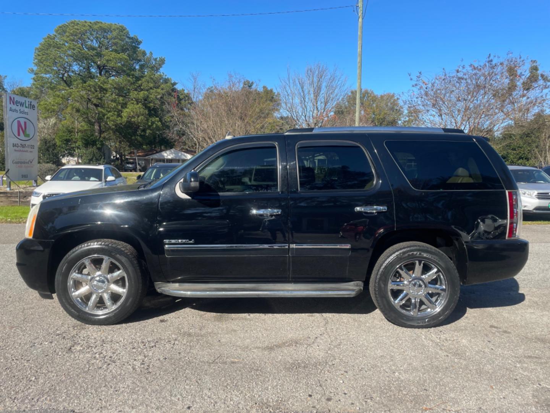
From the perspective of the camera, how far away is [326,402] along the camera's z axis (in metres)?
2.71

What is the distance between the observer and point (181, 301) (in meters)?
4.70

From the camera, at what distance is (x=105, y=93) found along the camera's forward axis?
1646 inches

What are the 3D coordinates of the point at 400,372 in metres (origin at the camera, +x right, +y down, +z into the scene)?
(1.01, 1.34, 3.11)

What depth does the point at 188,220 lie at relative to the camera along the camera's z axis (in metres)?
3.81

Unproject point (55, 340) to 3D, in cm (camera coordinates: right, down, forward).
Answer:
(-206, 126, 359)

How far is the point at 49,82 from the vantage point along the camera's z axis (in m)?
42.9

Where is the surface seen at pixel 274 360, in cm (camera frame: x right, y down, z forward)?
(0, 132, 329)

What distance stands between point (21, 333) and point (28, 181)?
17812 mm

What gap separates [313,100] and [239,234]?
1458 centimetres

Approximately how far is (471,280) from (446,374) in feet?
4.24

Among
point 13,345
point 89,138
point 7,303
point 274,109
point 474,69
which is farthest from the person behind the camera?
point 89,138

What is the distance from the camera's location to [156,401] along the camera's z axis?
2.72 metres

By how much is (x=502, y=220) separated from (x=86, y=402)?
159 inches

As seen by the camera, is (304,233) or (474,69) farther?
(474,69)

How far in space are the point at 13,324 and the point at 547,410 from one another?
4.71 meters

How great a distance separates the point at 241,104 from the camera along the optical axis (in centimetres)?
1983

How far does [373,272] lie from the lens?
155 inches

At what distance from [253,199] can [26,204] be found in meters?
12.8

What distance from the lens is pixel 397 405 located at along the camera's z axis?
2.69 metres

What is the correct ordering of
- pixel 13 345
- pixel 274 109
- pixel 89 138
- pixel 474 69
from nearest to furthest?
pixel 13 345, pixel 474 69, pixel 274 109, pixel 89 138

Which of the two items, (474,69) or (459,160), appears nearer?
(459,160)
